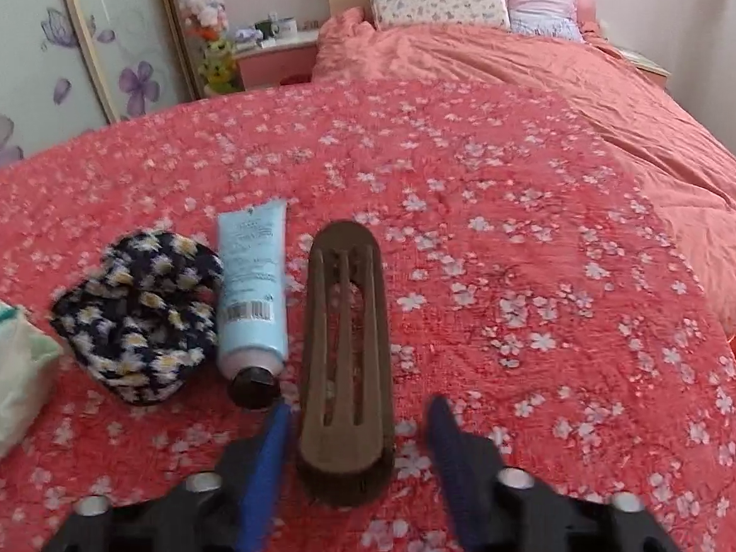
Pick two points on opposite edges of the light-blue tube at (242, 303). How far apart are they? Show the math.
Real size ~ 2.6 cm
Edges: (217, 304), (286, 303)
Apparent size = sqrt((286 - 217)**2 + (304 - 303)**2) = 69 px
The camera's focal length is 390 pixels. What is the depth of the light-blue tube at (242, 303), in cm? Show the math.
Distance from the camera = focal length * real size / apparent size = 390 * 2.6 / 69 = 14.7 cm
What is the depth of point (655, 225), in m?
0.179
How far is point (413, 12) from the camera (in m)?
1.371
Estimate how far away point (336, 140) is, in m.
0.245
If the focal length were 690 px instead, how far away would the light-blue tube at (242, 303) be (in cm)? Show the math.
Distance from the camera = focal length * real size / apparent size = 690 * 2.6 / 69 = 26.0 cm
